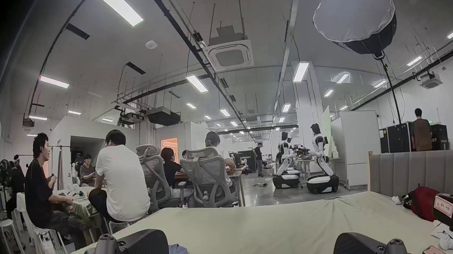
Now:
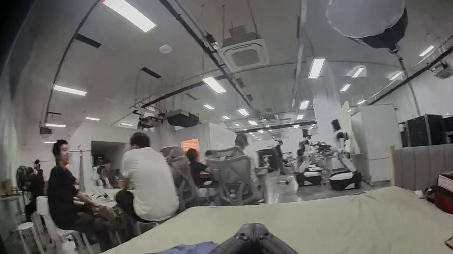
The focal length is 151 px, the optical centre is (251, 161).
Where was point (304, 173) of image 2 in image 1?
[282, 175]
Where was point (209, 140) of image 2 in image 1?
[189, 139]
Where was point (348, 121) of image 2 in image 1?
[328, 125]
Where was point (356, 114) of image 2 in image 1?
[336, 119]
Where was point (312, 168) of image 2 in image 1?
[290, 171]
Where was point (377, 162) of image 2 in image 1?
[355, 167]
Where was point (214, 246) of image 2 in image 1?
[182, 249]
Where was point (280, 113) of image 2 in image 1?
[263, 115]
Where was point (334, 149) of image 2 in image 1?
[312, 153]
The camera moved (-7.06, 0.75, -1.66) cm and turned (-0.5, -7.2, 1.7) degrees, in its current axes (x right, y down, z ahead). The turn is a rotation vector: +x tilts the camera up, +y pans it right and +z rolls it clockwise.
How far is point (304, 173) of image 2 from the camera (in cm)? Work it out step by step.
Match in image 1: (282, 175)
Lens distortion: small
Without the rotation = (282, 175) rotated by (0.5, 7.2, -1.7) degrees = (303, 173)
Disparity in x = 303 - 304 = -1 px, too small to triangulate
Depth by eye ~ 387.0 cm
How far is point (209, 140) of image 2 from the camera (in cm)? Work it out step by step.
Match in image 1: (189, 139)
Lens distortion: small
Without the rotation = (189, 139) rotated by (0.5, 7.2, -1.7) degrees = (210, 140)
Disparity in x = 210 - 209 = 1 px, too small to triangulate
Depth by eye ~ 712.2 cm
